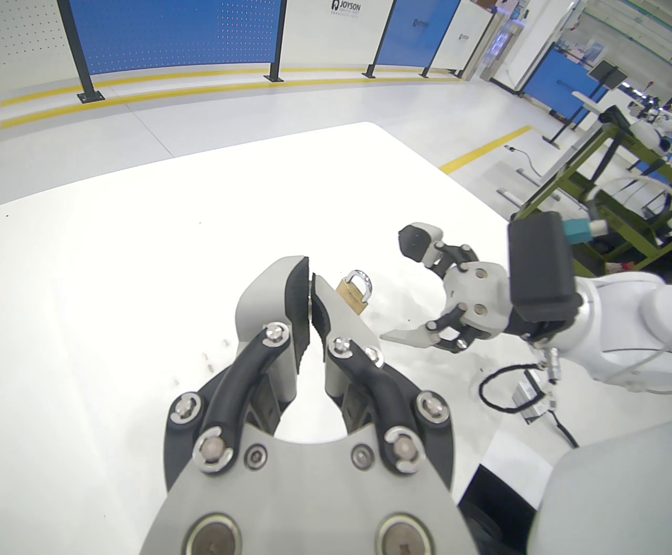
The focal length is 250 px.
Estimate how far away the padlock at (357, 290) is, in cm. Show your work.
Real size ~ 3.9 cm
Edges: (346, 276), (367, 301)
Apparent size = sqrt((367 - 346)**2 + (301 - 276)**2) = 33 px
Distance = focal length * real size / apparent size = 250 * 3.9 / 33 = 29.5 cm
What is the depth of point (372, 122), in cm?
218.5
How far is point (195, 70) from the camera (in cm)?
172.9
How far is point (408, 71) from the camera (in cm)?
344.5
